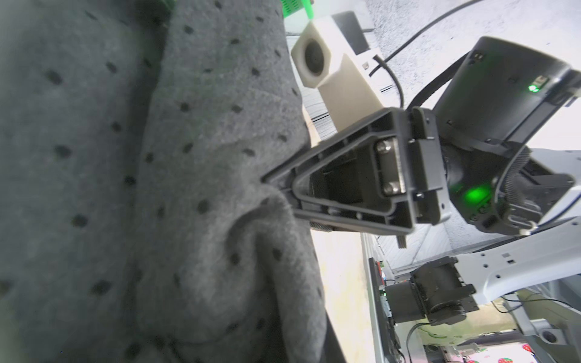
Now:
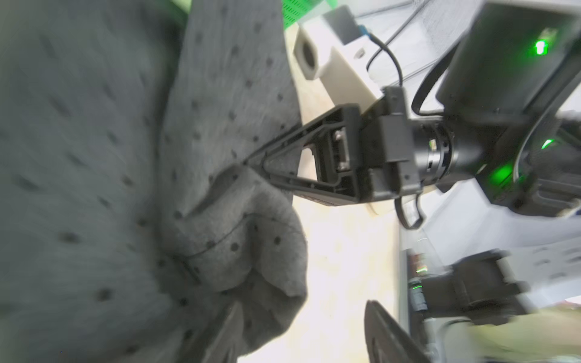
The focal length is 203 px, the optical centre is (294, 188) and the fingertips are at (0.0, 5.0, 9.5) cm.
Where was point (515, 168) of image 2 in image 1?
[495, 194]
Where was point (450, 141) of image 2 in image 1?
[446, 164]
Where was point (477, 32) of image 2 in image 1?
[475, 63]
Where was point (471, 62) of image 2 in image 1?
[468, 92]
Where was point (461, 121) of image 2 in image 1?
[450, 145]
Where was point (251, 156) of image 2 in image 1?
[270, 175]
